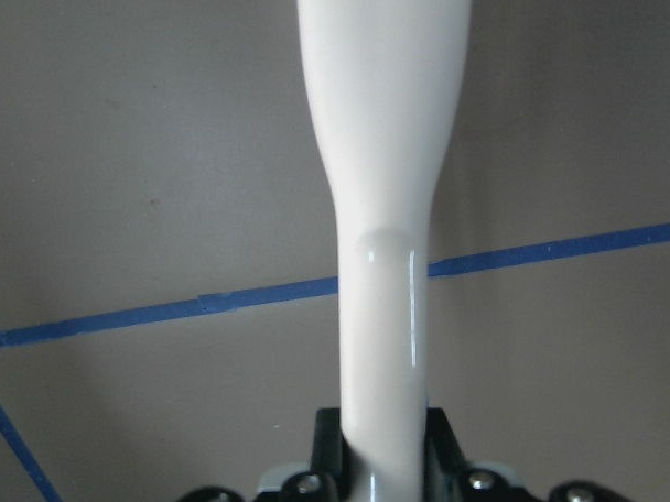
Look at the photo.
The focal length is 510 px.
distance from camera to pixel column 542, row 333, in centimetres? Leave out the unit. 26.3
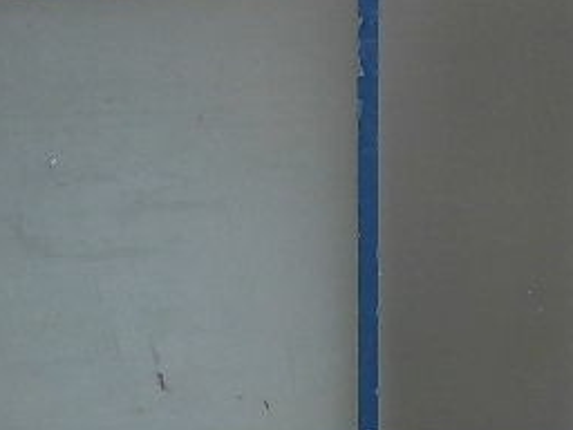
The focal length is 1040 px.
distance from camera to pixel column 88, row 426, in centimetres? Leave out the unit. 49.8
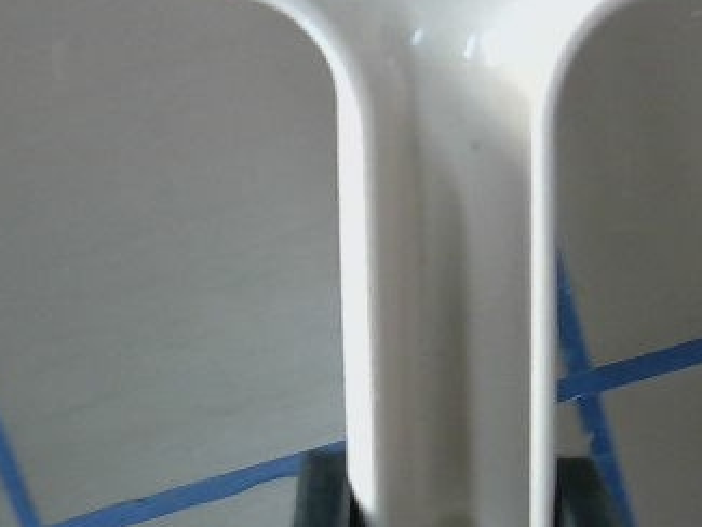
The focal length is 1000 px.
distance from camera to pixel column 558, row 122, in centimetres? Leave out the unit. 36.1
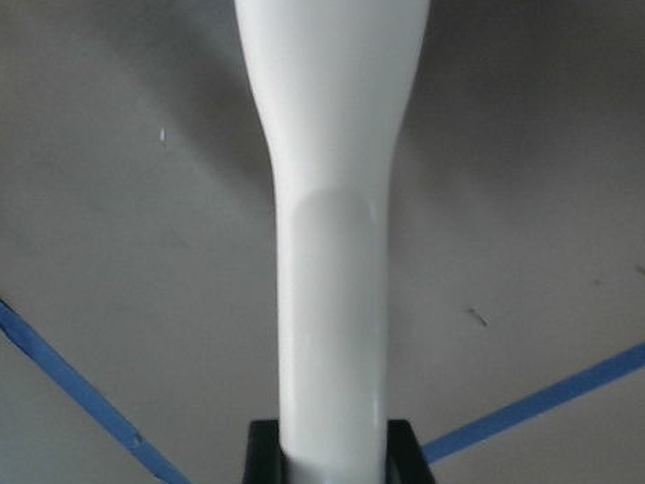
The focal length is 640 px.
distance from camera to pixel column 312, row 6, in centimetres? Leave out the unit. 11.4
